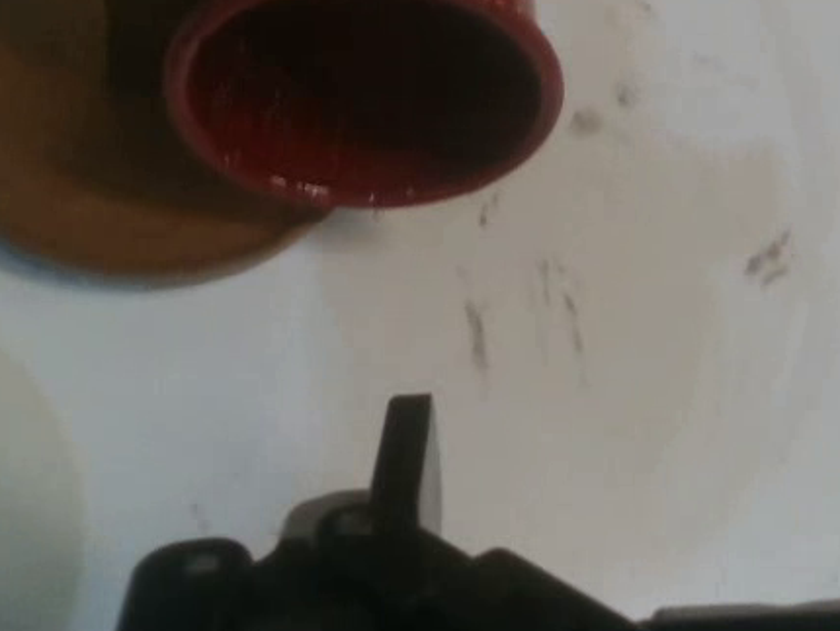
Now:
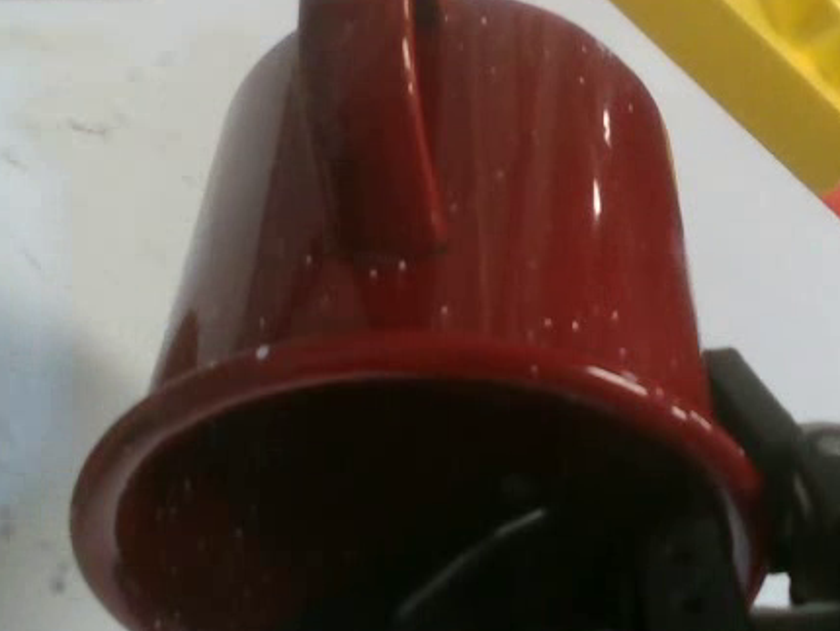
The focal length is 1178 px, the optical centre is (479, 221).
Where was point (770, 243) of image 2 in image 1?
out of view
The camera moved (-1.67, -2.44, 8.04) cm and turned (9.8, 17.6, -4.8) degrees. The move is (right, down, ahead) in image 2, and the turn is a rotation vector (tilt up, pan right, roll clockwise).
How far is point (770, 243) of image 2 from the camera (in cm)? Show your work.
Match in image 1: out of view, so can't triangulate
Estimated depth ≈ 51.2 cm
